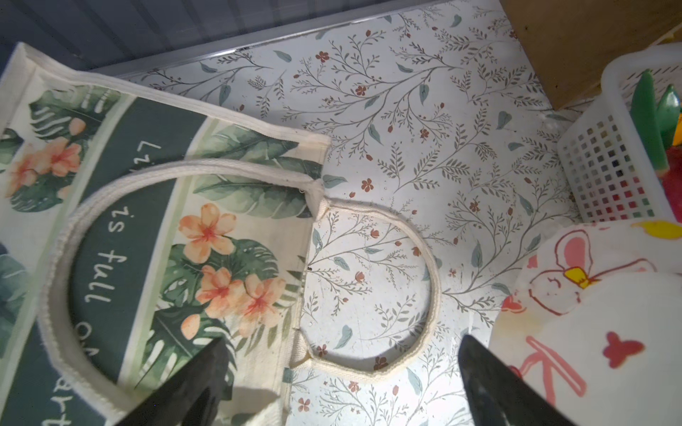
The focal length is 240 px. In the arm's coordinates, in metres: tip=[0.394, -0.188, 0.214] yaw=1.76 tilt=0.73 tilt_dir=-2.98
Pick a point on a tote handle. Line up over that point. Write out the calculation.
Tote handle: pixel (434, 291)
Where the gripper would land: (334, 305)
Error right in the image ≈ 0.120 m
Error up in the image ≈ 0.013 m
Image right, in the arm's axes = (cos(yaw), sin(yaw)) = (cos(1.76), sin(1.76)) = (-0.188, 0.982)
Image up, in the arm's axes = (-sin(yaw), cos(yaw)) = (-0.982, -0.188)
Move = error right × image right + error up × image up = 0.120 × (-0.188, 0.982) + 0.013 × (-0.982, -0.188) = (-0.035, 0.115) m
Goal = tip + move = (0.394, -0.188) + (-0.035, 0.115) = (0.359, -0.073) m
Distance to move = √((-0.035)² + 0.115²) = 0.120 m
Lined up before moving (within 0.02 m)? 0.120 ≥ 0.02, so no
